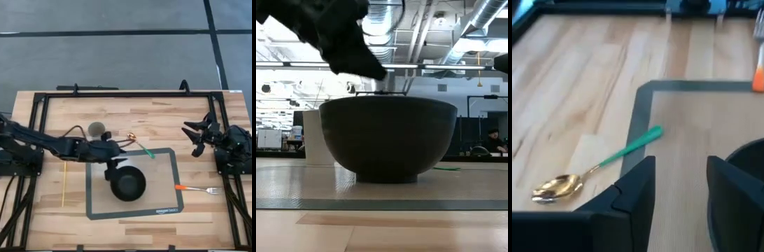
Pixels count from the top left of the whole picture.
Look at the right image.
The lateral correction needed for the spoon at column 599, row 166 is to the left.
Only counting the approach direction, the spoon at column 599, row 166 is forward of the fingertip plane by 0.155m.
